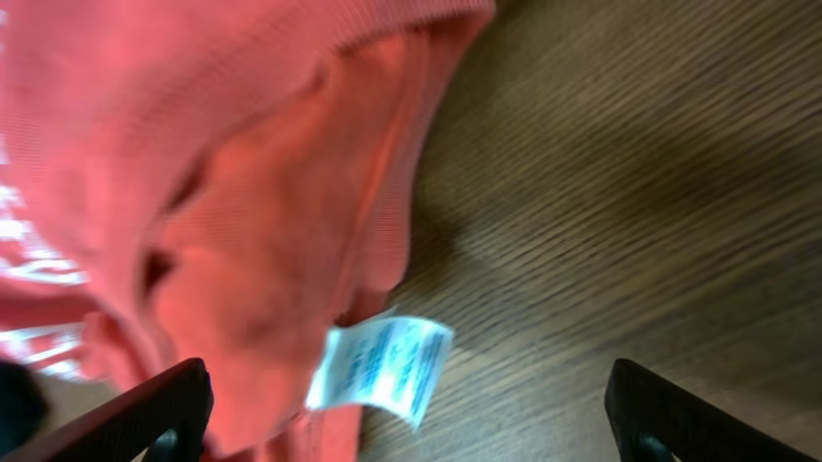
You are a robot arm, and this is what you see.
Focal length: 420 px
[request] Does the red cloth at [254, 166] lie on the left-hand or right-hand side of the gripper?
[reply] Left, judging by the image.
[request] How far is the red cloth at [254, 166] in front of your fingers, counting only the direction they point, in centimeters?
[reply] Close to 2.7 centimeters.
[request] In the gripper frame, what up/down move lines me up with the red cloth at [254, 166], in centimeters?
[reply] Go 4.2 centimeters up.
